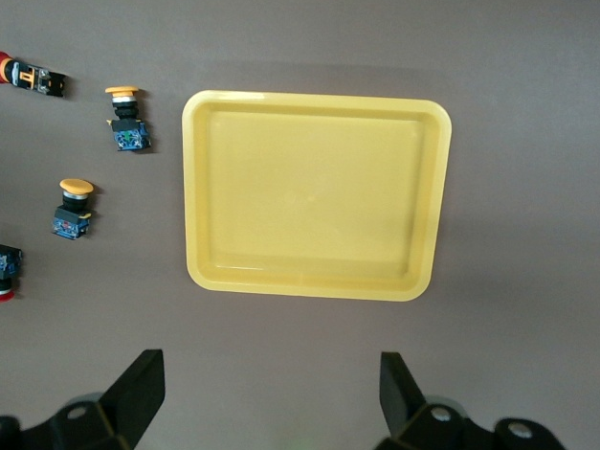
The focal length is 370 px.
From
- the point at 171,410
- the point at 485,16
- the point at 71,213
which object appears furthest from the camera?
the point at 171,410

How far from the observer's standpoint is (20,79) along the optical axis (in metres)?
0.458

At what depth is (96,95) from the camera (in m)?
0.486

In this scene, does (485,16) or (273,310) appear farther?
(273,310)

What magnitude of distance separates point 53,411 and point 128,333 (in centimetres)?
21.2

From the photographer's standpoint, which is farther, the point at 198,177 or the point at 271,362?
the point at 271,362

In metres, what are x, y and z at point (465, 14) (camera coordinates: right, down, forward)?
(0.200, -0.254, 0.444)

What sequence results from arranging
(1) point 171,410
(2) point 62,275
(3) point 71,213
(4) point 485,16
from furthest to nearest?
(1) point 171,410 > (2) point 62,275 > (3) point 71,213 > (4) point 485,16

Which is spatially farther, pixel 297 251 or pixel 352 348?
pixel 352 348

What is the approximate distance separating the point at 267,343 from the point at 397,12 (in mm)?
486

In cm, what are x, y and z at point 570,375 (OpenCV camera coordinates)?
(41.6, 23.1, 56.1)

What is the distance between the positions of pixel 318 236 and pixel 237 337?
203 mm

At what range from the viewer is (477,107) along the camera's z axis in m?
0.470

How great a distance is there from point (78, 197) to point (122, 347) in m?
0.247

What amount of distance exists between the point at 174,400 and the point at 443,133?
1.885ft

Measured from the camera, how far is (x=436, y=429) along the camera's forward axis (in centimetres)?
9.8

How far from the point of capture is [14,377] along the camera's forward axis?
60.6 centimetres

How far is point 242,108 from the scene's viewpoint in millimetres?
474

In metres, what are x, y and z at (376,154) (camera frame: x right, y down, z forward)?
(0.102, -0.093, 0.491)

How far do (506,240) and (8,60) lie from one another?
0.692 m

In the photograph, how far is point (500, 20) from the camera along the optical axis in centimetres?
44.4

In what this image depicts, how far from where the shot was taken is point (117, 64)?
1.560 feet

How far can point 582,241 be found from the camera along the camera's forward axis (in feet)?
1.666
